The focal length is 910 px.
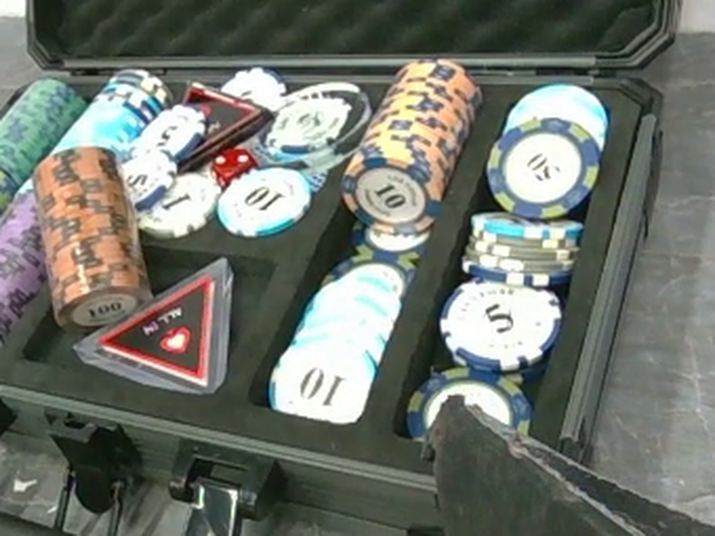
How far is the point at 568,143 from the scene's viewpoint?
1.205ft

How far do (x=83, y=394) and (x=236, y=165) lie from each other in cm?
12.7

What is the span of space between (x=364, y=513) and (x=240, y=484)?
43 millimetres

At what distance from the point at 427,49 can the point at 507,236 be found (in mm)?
135

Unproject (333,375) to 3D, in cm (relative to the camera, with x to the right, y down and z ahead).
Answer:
(-0.9, 3.8, 32.4)

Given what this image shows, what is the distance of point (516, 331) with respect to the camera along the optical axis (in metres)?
0.324

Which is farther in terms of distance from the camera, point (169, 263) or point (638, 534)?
point (169, 263)

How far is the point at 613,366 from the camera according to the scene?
1.193 feet

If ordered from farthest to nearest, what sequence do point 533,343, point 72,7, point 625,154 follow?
point 72,7 → point 625,154 → point 533,343

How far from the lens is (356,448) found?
293 mm

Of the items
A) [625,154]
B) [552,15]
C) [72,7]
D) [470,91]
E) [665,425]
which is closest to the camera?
[665,425]

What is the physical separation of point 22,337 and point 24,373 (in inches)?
0.82

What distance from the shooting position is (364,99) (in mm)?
418

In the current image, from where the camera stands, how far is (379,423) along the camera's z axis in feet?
0.984

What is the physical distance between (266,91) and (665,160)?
0.597 ft

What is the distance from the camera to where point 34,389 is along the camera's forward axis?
0.332 metres

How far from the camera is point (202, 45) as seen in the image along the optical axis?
48.2 cm

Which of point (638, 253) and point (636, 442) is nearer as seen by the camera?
point (636, 442)

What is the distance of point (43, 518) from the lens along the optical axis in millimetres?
352

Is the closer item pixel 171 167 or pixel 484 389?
pixel 484 389

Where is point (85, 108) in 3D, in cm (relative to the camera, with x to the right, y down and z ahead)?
(-14.5, -8.5, 47.2)

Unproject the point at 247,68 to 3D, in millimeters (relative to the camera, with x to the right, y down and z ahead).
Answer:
(-57, -100, 463)

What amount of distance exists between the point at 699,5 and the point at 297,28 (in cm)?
20.6
